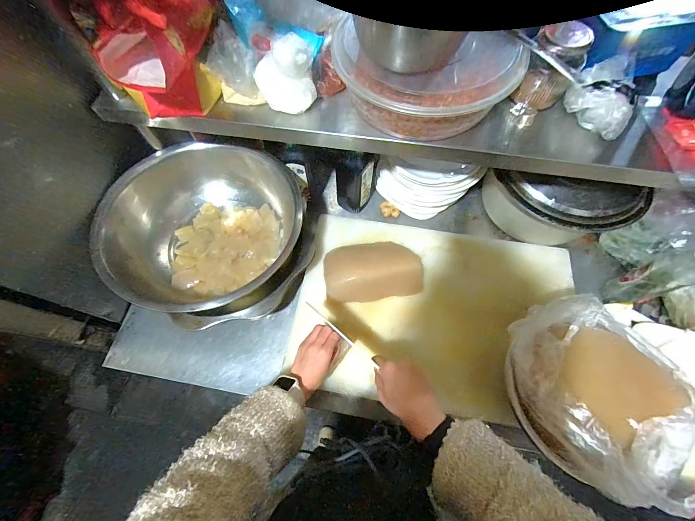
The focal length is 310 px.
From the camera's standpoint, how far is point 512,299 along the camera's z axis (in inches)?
26.41

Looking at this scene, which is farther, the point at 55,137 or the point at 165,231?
the point at 165,231

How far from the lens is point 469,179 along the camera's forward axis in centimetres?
64.7

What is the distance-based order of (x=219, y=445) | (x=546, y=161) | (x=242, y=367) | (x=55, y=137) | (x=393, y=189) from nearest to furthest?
(x=219, y=445) → (x=55, y=137) → (x=546, y=161) → (x=242, y=367) → (x=393, y=189)

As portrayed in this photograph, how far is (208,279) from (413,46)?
54.5cm

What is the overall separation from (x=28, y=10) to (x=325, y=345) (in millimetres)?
617

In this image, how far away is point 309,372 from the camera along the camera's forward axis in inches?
20.85

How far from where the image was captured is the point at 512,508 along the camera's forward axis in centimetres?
31.3

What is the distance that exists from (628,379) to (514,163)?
41.3cm

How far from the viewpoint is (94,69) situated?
499mm

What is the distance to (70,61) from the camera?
465mm

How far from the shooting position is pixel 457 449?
0.359 m

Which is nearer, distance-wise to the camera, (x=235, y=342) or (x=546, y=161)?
(x=546, y=161)

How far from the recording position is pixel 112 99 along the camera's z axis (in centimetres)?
53.0

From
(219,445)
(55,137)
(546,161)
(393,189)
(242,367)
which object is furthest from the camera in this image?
(393,189)

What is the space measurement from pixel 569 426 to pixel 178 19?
80.2 cm

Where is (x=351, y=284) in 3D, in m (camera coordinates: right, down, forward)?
(0.009, 0.050, 0.622)

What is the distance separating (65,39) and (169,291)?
1.369ft

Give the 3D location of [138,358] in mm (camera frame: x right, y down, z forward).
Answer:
(-440, 206, 644)

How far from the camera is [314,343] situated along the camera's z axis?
54.5 cm

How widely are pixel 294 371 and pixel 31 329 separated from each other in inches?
17.62

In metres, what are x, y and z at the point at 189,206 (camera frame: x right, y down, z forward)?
(-0.354, -0.121, 0.686)

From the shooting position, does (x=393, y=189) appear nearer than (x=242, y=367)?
No
